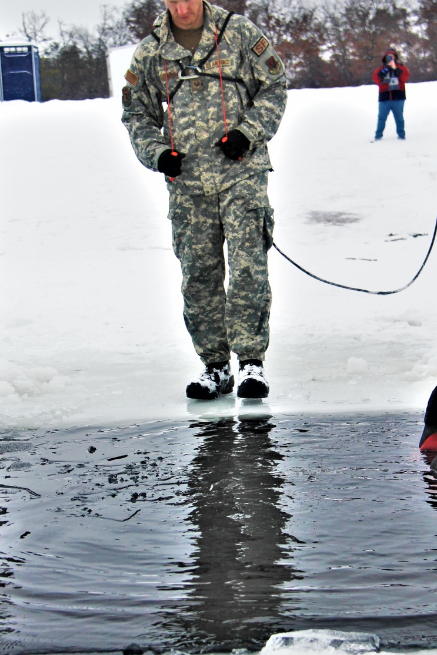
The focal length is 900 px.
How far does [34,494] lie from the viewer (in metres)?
2.50

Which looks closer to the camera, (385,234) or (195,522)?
(195,522)

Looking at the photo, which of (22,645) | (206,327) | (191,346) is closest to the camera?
(22,645)

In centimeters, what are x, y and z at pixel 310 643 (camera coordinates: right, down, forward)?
(16, 54, 153)

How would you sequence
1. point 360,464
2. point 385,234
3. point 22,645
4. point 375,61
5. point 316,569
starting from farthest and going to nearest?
point 375,61
point 385,234
point 360,464
point 316,569
point 22,645

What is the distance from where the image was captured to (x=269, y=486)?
8.16 feet

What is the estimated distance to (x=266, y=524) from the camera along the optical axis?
7.15 ft

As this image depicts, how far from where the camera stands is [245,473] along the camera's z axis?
103 inches

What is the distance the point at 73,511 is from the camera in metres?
2.33

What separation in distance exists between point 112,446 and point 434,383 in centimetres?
144

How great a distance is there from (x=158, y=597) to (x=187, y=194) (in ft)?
7.42

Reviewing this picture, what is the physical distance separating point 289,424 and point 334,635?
1.65 metres

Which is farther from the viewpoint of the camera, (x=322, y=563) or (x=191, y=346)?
(x=191, y=346)

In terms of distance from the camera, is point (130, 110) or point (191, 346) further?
point (191, 346)

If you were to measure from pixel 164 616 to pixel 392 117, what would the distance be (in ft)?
44.1

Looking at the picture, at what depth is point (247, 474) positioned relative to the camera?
260 centimetres

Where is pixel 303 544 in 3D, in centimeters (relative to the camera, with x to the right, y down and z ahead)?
(19, 49, 202)

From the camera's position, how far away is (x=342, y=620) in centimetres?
161

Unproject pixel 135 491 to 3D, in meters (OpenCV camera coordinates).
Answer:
(-0.23, 0.46, 2.48)

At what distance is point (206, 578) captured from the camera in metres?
1.84

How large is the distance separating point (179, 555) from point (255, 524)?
0.27 m

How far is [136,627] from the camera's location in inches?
64.2

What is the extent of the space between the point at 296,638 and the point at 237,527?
2.10 feet
